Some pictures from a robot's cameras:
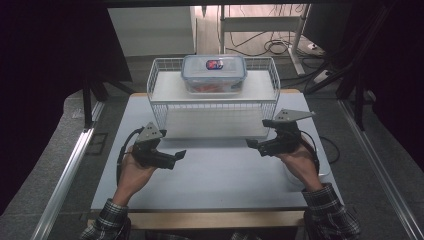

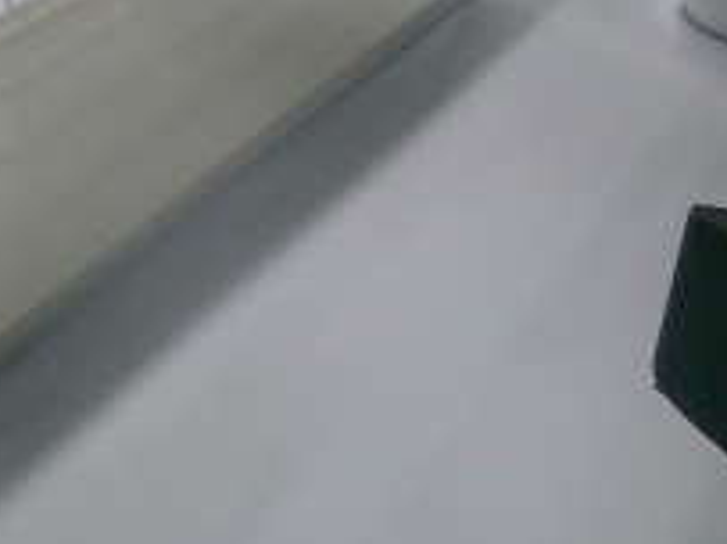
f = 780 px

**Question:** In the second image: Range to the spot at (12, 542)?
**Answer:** 22.3 centimetres

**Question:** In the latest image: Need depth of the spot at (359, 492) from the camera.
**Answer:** 24.8 centimetres

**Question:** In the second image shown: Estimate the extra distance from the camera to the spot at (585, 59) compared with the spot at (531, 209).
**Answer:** 6.3 centimetres

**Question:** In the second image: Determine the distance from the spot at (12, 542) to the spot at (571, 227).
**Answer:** 23.6 centimetres

